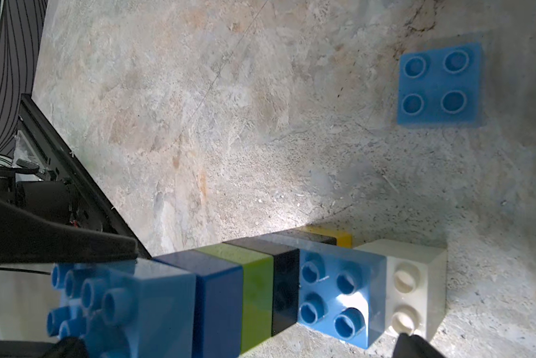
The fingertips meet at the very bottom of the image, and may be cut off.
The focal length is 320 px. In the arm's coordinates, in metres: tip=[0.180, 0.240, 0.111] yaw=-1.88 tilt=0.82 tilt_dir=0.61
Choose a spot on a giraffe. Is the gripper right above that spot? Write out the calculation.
Giraffe: pixel (269, 292)
Where the gripper would land: (319, 298)
Gap right in the picture ≈ -0.010 m
Gap up in the picture ≈ 0.006 m
Picture right, in the arm's axes = (cos(yaw), sin(yaw)) = (cos(-1.88), sin(-1.88)) = (-0.304, -0.953)
Picture up, in the arm's axes = (-sin(yaw), cos(yaw)) = (0.953, -0.304)
Move = gap right × picture right + gap up × picture up = -0.010 × (-0.304, -0.953) + 0.006 × (0.953, -0.304) = (0.009, 0.008) m
Target = tip + move = (0.180, 0.240) + (0.009, 0.008) = (0.189, 0.248) m
Distance to move = √(0.009² + 0.008²) = 0.012 m
Lined up (within 0.02 m)? 0.012 < 0.02, so yes
